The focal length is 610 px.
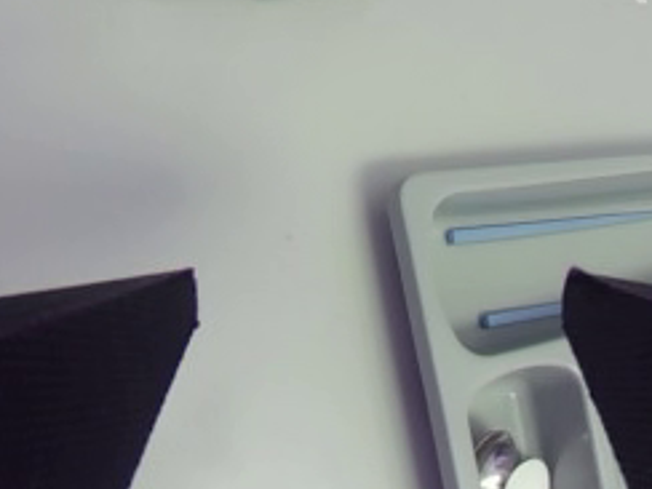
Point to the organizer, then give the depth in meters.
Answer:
(439, 188), 0.257 meters

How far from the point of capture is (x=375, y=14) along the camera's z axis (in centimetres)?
31.4

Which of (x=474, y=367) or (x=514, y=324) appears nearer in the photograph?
(x=474, y=367)

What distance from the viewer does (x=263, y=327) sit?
249 millimetres

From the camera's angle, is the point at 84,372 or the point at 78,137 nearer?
the point at 84,372

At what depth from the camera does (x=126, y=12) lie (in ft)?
0.858

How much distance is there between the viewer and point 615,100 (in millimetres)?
370

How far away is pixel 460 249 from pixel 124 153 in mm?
163

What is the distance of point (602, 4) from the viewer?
1.308 feet

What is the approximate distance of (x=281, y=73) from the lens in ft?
0.929

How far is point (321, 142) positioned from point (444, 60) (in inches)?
3.83

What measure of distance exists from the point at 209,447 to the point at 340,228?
112 millimetres

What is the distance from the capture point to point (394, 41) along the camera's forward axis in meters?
0.313

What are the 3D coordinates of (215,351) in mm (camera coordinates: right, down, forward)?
(-44, 44, 240)

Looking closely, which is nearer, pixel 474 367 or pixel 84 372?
pixel 84 372

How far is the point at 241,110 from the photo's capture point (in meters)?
0.270

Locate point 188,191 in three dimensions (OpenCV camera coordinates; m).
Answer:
(-0.058, -0.021, 0.253)

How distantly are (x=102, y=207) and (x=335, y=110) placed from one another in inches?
4.73
